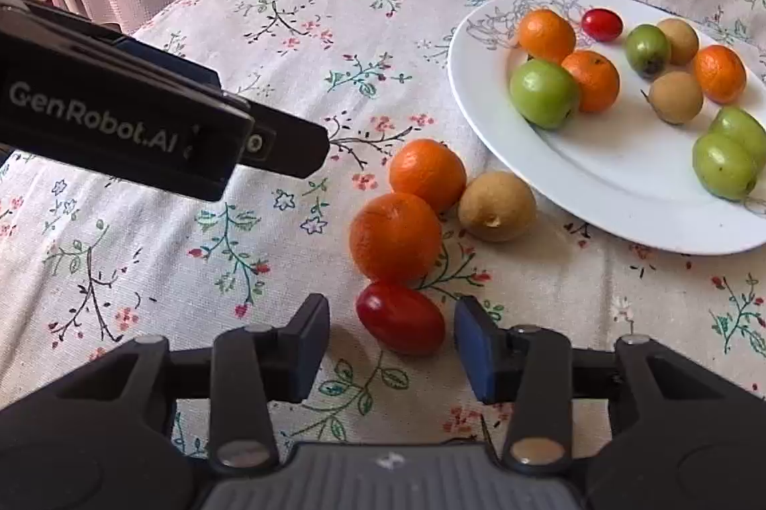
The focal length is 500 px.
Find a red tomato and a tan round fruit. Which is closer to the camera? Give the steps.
Red tomato: pixel (400, 317), depth ≈ 15.3 cm
Tan round fruit: pixel (497, 206), depth ≈ 17.5 cm
Comparison: 15.3 < 17.5
Closer to the camera: red tomato
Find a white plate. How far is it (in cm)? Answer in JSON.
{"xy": [618, 168], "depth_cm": 20.8}
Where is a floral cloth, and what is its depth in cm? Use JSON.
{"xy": [276, 60], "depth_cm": 27.2}
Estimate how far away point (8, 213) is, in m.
0.208
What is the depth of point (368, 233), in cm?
16.8
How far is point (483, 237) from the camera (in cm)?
18.2
